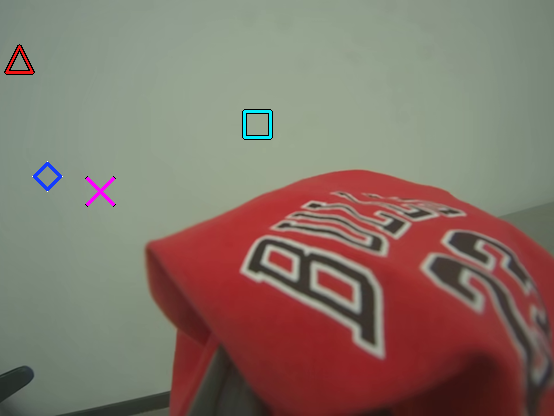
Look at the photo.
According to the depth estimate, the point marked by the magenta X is 0.613 m from the camera.
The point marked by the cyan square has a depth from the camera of 0.567 m.
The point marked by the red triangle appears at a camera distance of 0.548 m.
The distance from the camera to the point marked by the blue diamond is 0.607 m.
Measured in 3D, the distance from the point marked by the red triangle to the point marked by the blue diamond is 0.213 m.
